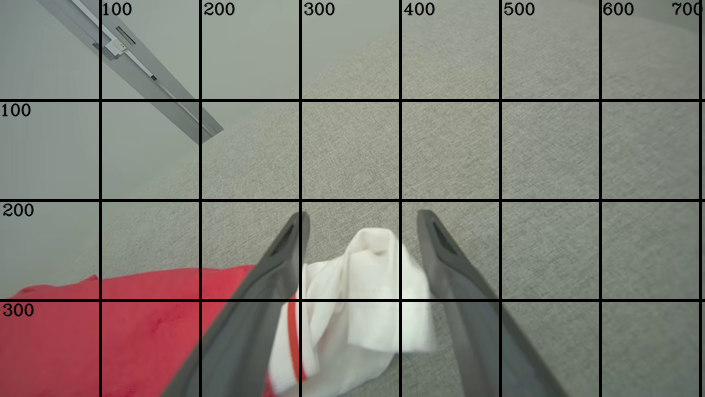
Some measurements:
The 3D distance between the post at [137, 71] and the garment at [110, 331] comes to 0.57 m.
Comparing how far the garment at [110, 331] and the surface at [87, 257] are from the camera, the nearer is the garment at [110, 331].
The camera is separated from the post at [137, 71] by 0.52 m.
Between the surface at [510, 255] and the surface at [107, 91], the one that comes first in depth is the surface at [510, 255].
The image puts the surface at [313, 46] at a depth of 0.60 m.
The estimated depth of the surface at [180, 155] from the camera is 0.66 m.
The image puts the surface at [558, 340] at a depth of 0.12 m.
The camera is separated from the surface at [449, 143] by 0.19 m.
